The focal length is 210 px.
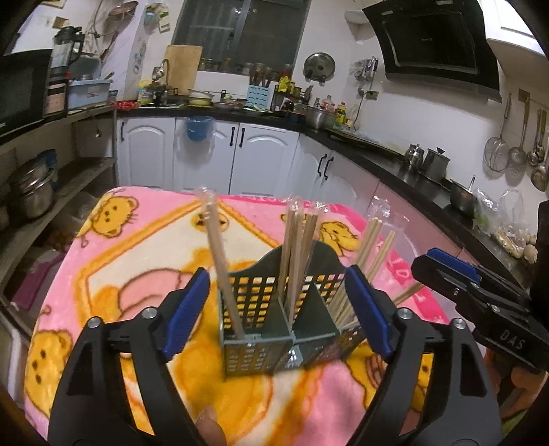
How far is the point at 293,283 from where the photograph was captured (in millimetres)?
204

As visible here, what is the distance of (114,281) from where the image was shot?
0.875 feet

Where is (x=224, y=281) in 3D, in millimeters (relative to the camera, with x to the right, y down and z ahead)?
(-46, 59, 189)

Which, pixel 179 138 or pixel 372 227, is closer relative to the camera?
pixel 372 227

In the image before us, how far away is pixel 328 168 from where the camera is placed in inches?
40.49

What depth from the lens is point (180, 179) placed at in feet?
4.396

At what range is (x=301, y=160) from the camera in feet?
4.388

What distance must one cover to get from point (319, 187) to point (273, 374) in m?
0.995

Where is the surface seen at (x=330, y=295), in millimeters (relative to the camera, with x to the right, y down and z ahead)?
(75, 101, 260)

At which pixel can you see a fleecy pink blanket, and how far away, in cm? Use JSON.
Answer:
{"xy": [137, 260], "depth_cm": 31.9}

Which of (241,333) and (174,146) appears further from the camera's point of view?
(174,146)

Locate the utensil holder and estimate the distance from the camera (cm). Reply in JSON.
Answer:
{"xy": [274, 329], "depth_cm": 21.3}

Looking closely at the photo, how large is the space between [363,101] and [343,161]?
3.364ft

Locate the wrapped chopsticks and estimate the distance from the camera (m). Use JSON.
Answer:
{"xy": [296, 246], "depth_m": 0.195}

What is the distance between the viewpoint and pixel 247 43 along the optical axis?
141.5 centimetres

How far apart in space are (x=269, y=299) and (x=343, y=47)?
2236mm

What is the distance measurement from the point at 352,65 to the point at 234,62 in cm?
109.8

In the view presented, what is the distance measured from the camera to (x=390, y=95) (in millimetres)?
1185

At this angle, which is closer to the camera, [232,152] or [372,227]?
[372,227]

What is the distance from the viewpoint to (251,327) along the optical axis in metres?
0.259
